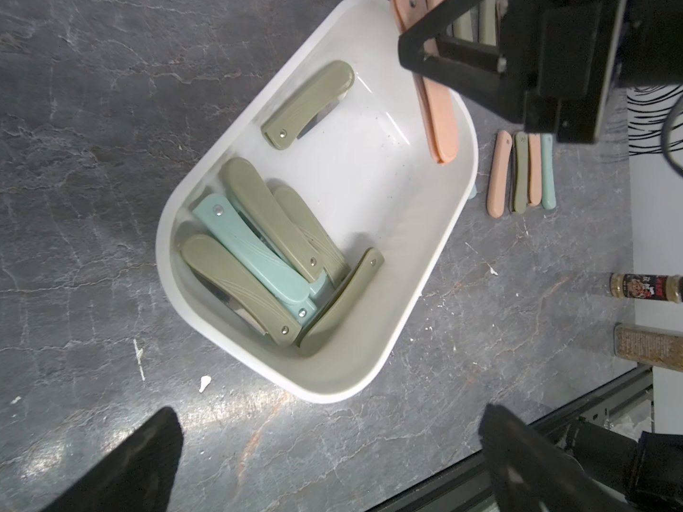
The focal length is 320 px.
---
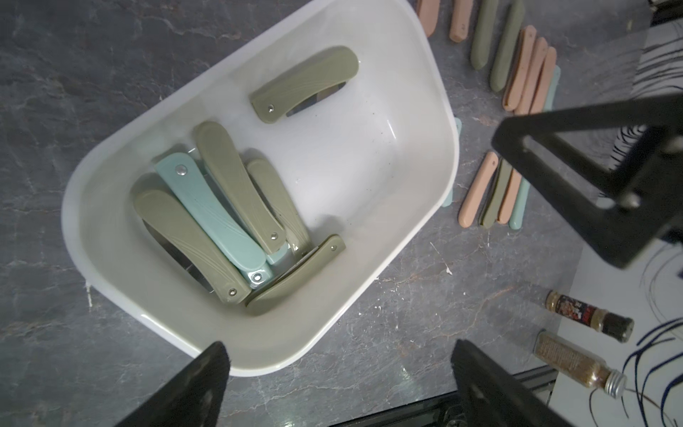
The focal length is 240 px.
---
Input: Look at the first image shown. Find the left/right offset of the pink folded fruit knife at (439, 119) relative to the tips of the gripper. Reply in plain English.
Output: Estimate: 6.8 cm to the right.
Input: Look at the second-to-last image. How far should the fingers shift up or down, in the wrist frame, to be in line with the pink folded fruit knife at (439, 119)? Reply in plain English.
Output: 6.1 cm up.
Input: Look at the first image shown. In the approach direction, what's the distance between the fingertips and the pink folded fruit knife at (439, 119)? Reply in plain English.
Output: Something like 14.2 cm.
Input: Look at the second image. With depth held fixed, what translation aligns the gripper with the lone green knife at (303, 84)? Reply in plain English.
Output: The offset is 2.8 cm to the left and 8.9 cm up.
